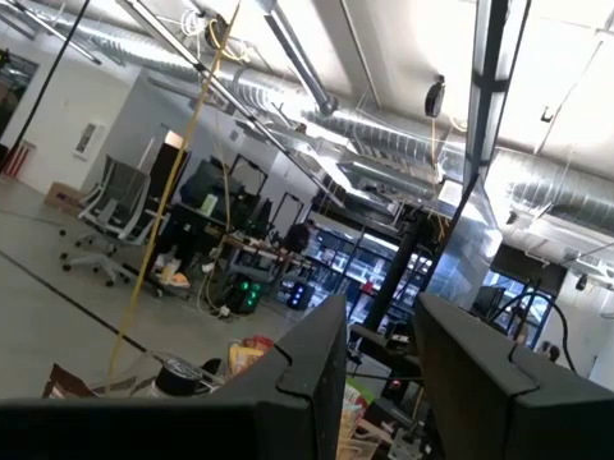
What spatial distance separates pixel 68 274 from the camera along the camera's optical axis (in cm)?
381.8

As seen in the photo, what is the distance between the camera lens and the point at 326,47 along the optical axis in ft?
13.156

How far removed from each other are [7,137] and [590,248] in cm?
709.4

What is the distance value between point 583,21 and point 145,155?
16.406ft

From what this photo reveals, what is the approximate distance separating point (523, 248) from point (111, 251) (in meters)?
4.979

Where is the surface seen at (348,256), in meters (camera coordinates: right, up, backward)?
(0.563, -0.349, -5.500)

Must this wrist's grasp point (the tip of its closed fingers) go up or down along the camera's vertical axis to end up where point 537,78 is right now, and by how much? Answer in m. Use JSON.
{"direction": "up", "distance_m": 1.169}

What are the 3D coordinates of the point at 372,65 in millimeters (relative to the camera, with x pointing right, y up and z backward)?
(643, 1590, -3978)

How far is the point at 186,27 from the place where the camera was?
4.778m

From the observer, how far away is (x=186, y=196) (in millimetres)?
4805

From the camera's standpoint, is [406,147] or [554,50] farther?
[406,147]

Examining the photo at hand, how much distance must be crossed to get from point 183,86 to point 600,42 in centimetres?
476.4

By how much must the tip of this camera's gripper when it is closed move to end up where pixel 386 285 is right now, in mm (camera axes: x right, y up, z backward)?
(232, -153, -1168)

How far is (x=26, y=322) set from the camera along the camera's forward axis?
262.4cm

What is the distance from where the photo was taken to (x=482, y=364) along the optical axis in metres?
0.065

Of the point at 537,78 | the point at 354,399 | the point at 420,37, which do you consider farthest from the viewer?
the point at 420,37

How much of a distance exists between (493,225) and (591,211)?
310.8 centimetres

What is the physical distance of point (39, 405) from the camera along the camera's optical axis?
0.122 feet

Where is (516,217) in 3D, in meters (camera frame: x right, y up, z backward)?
(2.563, 0.150, -4.882)

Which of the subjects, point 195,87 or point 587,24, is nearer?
point 587,24

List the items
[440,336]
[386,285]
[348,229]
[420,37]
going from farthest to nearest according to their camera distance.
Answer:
[348,229]
[420,37]
[386,285]
[440,336]

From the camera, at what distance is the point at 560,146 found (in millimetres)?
3651

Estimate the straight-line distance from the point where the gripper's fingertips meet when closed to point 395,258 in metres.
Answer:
1.214

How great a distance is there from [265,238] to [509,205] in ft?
9.964

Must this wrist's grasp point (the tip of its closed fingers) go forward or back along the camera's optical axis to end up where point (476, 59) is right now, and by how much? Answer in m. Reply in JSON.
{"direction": "forward", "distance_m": 1.993}

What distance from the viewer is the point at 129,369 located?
8.473ft

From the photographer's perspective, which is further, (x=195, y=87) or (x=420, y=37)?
(x=195, y=87)
